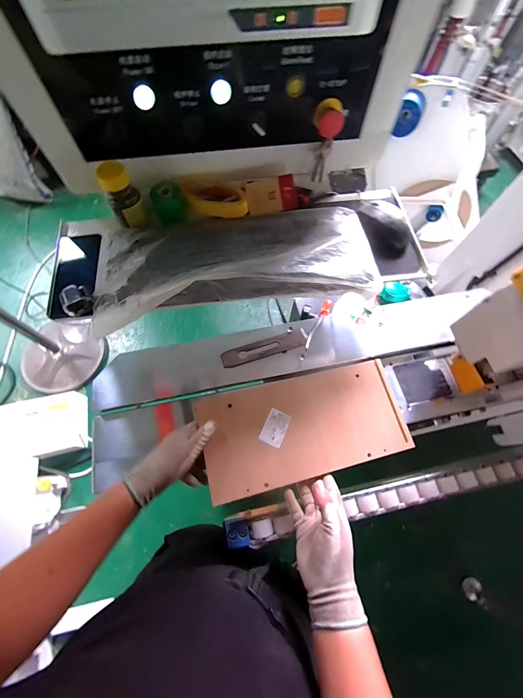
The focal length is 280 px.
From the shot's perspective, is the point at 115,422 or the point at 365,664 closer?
the point at 365,664

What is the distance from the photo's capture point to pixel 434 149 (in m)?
1.159

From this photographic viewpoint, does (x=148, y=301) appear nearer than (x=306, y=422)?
Yes

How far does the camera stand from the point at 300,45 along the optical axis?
38.7cm

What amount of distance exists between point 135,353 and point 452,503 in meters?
1.494

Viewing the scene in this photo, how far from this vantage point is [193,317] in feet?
5.341

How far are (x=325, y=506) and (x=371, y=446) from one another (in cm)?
16.6

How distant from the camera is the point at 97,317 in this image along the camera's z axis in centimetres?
42.6

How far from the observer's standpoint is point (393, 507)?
0.494 metres

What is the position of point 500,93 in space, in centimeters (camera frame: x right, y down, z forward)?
(138.6, -148.4, 163.4)

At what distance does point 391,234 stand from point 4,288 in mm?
1797

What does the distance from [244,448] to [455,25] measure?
7.186ft

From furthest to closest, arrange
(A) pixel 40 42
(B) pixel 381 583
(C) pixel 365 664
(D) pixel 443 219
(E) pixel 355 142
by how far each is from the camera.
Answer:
(D) pixel 443 219, (B) pixel 381 583, (E) pixel 355 142, (A) pixel 40 42, (C) pixel 365 664

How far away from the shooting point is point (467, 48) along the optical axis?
142.5 cm

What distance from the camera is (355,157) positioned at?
0.522 metres

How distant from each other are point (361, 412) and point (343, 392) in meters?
0.047

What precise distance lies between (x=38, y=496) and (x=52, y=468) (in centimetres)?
10.9

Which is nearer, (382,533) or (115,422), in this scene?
(115,422)

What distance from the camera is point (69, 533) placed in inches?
13.52

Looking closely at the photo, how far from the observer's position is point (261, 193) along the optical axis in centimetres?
50.4

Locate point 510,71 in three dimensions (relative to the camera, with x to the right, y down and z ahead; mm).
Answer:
(1384, -1539, 1562)

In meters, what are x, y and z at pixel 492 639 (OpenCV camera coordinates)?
(1.048, 1.315, 1.278)

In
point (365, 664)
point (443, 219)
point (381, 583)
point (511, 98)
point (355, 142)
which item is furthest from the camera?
point (511, 98)
